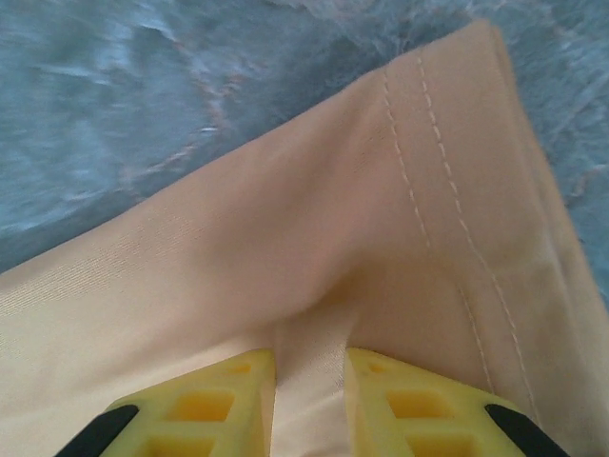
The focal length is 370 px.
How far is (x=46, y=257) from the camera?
3.95 inches

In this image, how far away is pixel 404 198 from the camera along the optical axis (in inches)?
3.11

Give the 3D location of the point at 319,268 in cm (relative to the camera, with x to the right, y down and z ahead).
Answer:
(0.3, 1.0, 8.7)

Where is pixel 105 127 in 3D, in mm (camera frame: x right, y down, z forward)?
(-49, -23, 88)

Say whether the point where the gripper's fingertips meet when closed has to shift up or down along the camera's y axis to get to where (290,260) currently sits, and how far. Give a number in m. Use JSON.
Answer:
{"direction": "up", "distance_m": 0.027}

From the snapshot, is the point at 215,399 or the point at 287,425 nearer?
the point at 215,399

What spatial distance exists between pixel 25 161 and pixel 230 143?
0.06 metres

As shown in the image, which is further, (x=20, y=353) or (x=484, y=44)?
(x=20, y=353)

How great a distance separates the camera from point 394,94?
0.08 meters

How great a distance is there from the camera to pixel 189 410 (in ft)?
0.23

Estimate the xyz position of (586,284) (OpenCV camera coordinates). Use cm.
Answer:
(6.2, 1.3, 8.2)

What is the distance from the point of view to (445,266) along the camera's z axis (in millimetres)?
81

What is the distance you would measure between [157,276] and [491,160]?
83 millimetres

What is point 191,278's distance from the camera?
0.307ft

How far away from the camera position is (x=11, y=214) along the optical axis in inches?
4.01

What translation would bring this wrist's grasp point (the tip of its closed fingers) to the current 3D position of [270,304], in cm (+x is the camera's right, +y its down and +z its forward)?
(-1.0, -1.6, -0.1)

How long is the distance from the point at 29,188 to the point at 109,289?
0.03 m

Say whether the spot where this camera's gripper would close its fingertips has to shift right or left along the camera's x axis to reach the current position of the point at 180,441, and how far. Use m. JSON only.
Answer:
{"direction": "left", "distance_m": 0.020}

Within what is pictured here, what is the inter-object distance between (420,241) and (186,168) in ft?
0.18

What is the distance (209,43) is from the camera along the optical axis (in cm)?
7.8

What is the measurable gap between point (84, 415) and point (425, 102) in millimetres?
129

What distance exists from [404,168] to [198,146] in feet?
0.15

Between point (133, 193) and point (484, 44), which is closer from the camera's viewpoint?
point (484, 44)

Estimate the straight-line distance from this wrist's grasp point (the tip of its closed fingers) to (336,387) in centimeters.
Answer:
1.0

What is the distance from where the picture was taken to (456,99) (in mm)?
74
